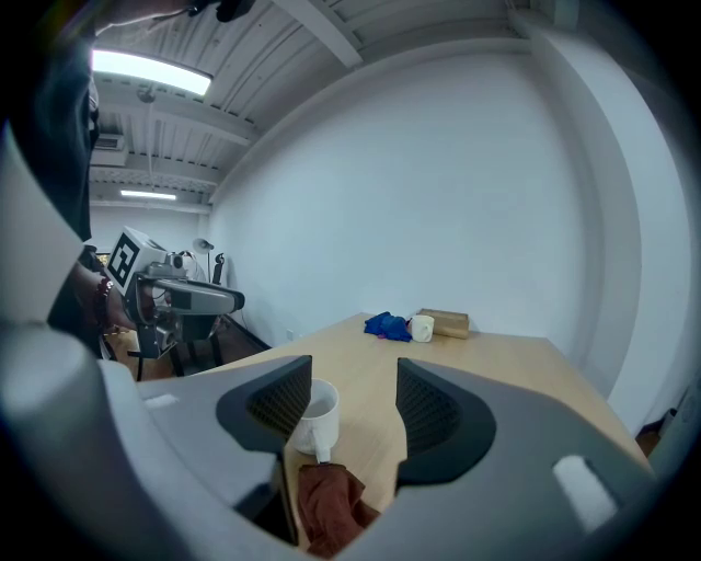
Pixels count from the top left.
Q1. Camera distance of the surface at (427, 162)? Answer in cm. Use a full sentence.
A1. The distance between the lens and the surface at (427, 162) is 72.7 cm.

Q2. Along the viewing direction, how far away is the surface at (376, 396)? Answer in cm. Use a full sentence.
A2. Looking through the camera, the surface at (376, 396) is about 32.3 cm away.

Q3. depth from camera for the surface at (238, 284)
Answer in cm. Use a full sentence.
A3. The surface at (238, 284) has a depth from the camera of 205.0 cm.

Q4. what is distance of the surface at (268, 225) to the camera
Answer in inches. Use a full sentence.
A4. Measured from the camera, the surface at (268, 225) is 60.2 in away.

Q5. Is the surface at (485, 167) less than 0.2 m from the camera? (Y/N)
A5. N

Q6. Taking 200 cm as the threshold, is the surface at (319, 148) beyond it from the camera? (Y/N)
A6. N

